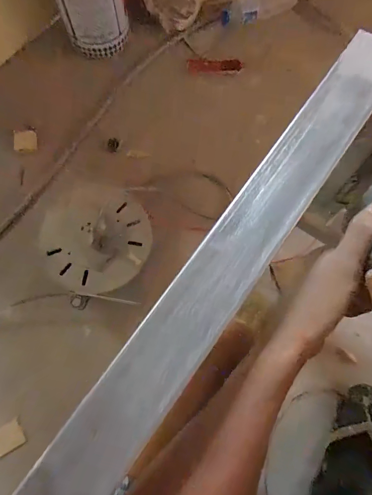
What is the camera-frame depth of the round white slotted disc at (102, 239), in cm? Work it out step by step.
Edges: (38, 240), (152, 240)
Physical span across the view: about 23.6 cm
Apparent span = 152 - 38 = 114 px
Focal length: about 330 px
Depth = focal length * physical span / apparent span = 330 * 23.6 / 114 = 68.3 cm
